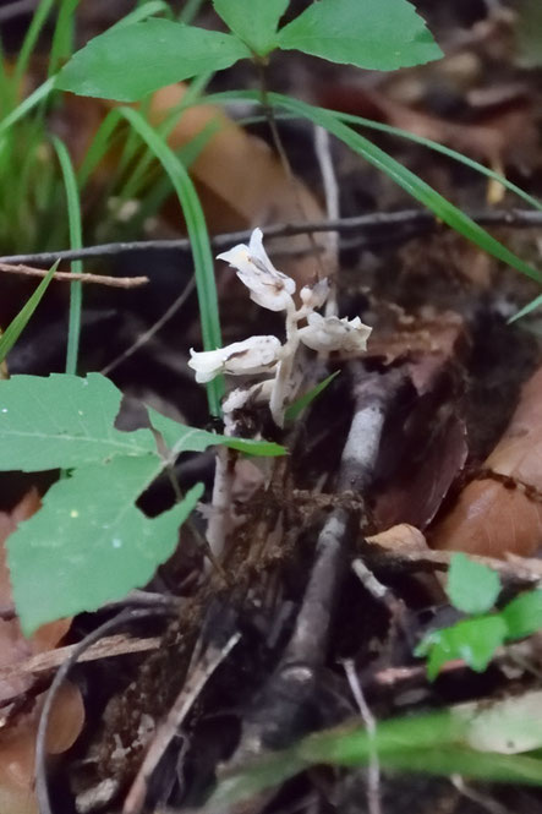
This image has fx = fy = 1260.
Q: To pick up the white petal at <236, 359>, how wide is it across? (in inches) Digits only.
A: 0.3
Q: Width across the blade of grass at <196, 240>, please. (in inches) Digits only.
A: 0.2
Q: closer one? the green leaf at <91, 541> / the blade of grass at <196, 240>
A: green leaf
Q: Report the longest visible dimension of the white petal at <236, 359>. (in inches) Digits only.
A: 0.8
Q: Please tell me the depth of the white petal at <236, 359> as seen from the camera. (in inches) Digits only.
A: 11.0
Q: I'm curious how wide the white saprophytic plant is. (in inches) Digits only.
A: 1.7
Q: what length is the serrated green leaf at <146, 59>
(in inches) Digits only.
A: 1.8
Q: Guess how far the white saprophytic plant is from the lens. (in inches) Digits only.
A: 10.9
